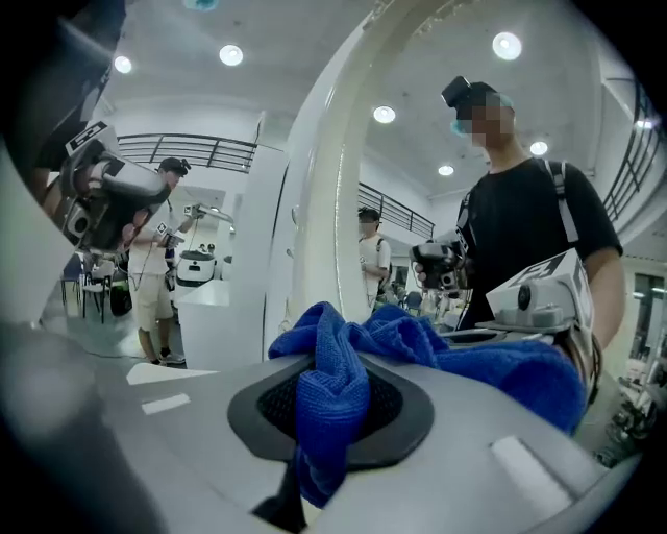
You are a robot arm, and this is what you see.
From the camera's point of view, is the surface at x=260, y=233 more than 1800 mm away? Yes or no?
no
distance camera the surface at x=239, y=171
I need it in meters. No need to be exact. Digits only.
3.02
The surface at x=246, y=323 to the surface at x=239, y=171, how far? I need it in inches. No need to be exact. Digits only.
145
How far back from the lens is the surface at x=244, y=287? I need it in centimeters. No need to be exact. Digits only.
101
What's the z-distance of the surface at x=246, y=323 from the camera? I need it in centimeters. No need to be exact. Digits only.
103
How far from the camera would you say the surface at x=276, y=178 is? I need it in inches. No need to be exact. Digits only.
39
